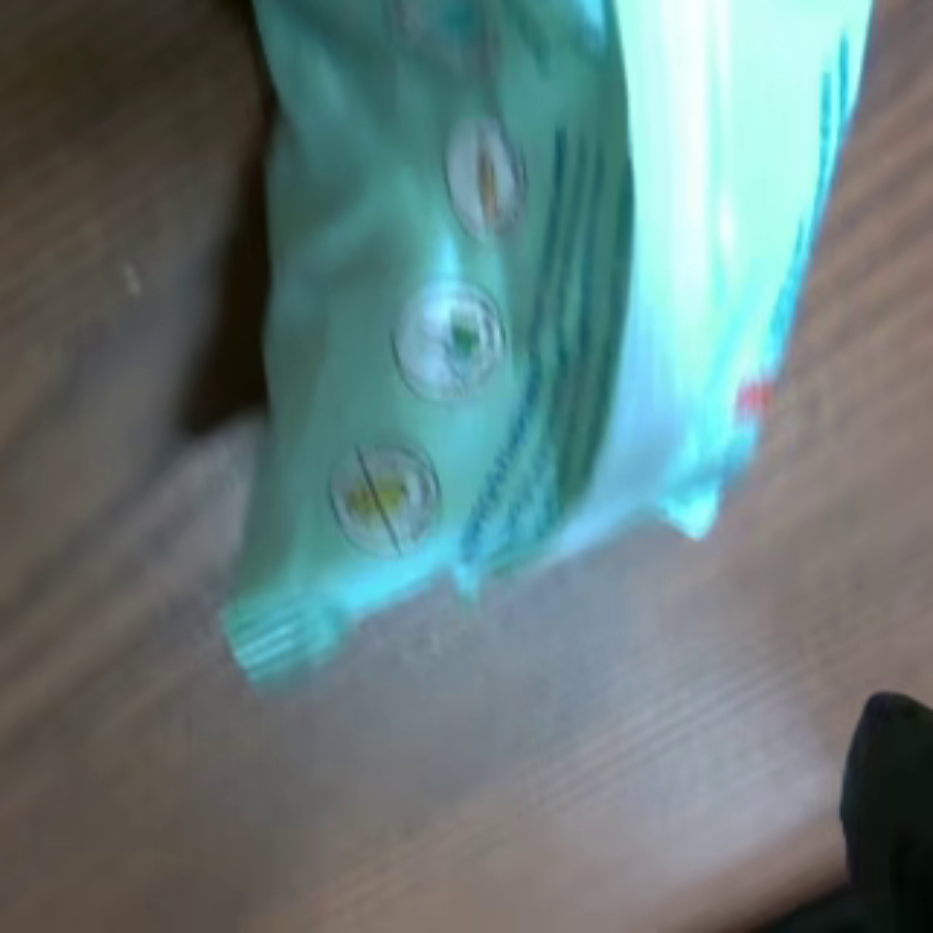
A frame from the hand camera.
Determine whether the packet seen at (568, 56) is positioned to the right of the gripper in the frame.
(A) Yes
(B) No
(A)
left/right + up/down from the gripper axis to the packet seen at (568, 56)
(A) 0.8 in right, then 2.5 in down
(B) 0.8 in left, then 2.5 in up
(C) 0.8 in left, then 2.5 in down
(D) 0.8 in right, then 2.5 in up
(D)
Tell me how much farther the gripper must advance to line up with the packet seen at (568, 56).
0.6 in
